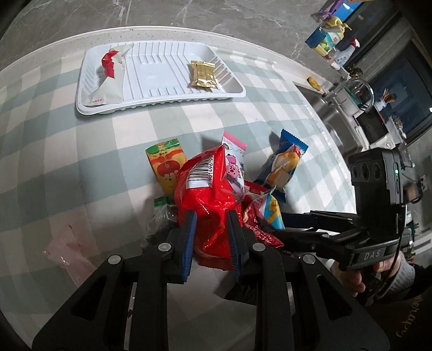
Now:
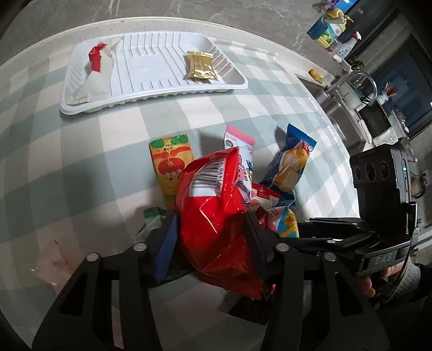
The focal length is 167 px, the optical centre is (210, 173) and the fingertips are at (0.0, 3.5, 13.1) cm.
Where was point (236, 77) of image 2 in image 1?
[235, 86]
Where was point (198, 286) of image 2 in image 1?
[196, 271]
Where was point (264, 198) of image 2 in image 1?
[256, 194]
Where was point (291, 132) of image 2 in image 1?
[284, 137]
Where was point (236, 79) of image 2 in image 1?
[235, 88]
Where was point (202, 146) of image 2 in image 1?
[203, 148]
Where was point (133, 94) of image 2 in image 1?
[143, 99]
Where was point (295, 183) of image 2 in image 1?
[286, 182]
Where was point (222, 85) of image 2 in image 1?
[222, 94]
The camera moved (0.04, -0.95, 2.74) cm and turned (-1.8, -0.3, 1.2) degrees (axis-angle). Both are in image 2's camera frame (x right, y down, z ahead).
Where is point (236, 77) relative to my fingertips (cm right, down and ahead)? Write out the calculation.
In image 1: (235, 86)
Lens distortion: too large to triangulate
Estimated depth ≈ 25.3 cm
Right of the camera ≈ 4.4 cm
Down from the camera ≈ -16.5 cm
From the fingertips = (right, down, depth) − fingertips = (4.4, -16.5, 25.3) − (0.0, 3.5, 13.1) = (4.4, -20.0, 12.2) cm
Between the fingers? no
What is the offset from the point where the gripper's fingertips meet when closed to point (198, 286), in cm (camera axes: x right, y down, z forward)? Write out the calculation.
In image 1: (196, 271)
Lens distortion: too large to triangulate
Estimated depth ≈ 13.5 cm
Right of the camera ≈ -1.2 cm
Down from the camera ≈ 11.0 cm
From the fingertips = (right, down, depth) − fingertips = (-1.2, 11.0, 13.5) − (0.0, 3.5, 13.1) = (-1.2, 7.5, 0.4) cm
Between the fingers? no
